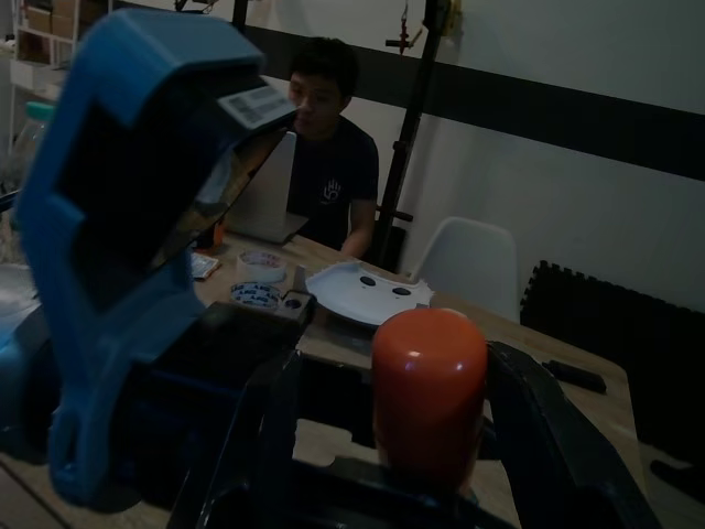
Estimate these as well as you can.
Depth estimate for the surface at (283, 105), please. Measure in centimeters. 11.8
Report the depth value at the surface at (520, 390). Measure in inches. 3.5
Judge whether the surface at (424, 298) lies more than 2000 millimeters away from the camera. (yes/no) no
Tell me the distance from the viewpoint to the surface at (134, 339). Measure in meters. 0.126
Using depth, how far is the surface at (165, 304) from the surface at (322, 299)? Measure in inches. 21.7
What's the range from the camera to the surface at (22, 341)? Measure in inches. 5.2
